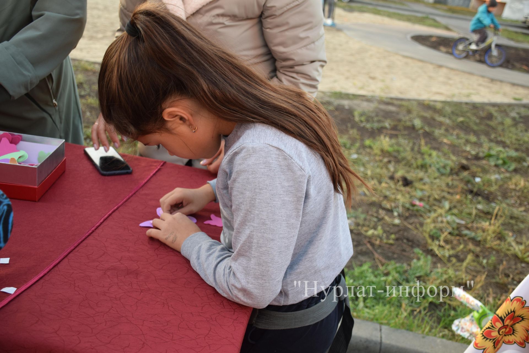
the gray sweatshirt depth estimate ... 113 cm.
dist the black smartphone at <108, 161> to the gray sweatshirt at <272, 222> ... 56 cm.
the surface at <176, 198> to the surface at <7, 299> dist ... 40 cm.
estimated depth of the black smartphone ... 154 cm.
